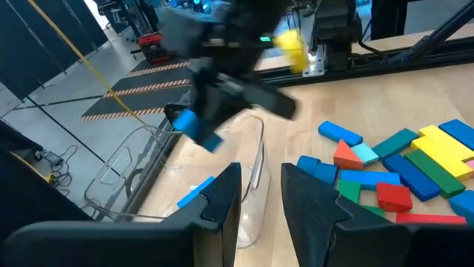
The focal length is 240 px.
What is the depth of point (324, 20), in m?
0.473
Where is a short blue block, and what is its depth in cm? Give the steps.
Location: (367, 178)
Edge pixels: (370, 189), (371, 171)
Size in pixels = sqrt((371 - 370)**2 + (189 - 171)**2) = 18 px
True size ~ 2.5 cm
Distance from the camera = focal length * true size / size in pixels = 240 * 2.5 / 18 = 33.3 cm
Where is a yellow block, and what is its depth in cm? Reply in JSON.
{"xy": [452, 164], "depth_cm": 31.0}
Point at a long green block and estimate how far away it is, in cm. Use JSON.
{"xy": [452, 186], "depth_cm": 28.9}
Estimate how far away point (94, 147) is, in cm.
244.0
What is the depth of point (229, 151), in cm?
48.0
